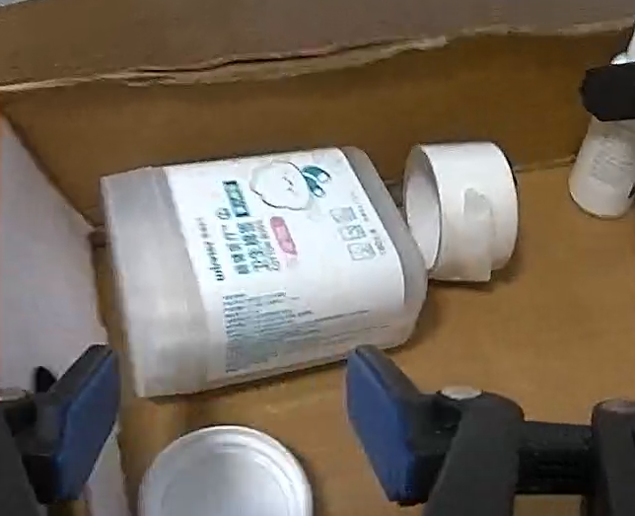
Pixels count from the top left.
Which sits further from the lens, the spot at column 202, row 293 or the spot at column 532, row 78? Answer: The spot at column 532, row 78
does the spot at column 470, row 469 exceed 4.1 centimetres in distance from the camera
(yes/no) Answer: Yes
Report the depth value at the spot at column 630, row 322. Answer: ~24.2 centimetres
How far does the camera sit from the spot at column 121, row 427? Answer: ~20.0 centimetres
How far is the spot at column 202, row 293 located from the spot at column 630, row 322? Answer: ~15.1 centimetres
Give me the range from the camera to the spot at column 497, row 293. Answer: ~24.6 centimetres
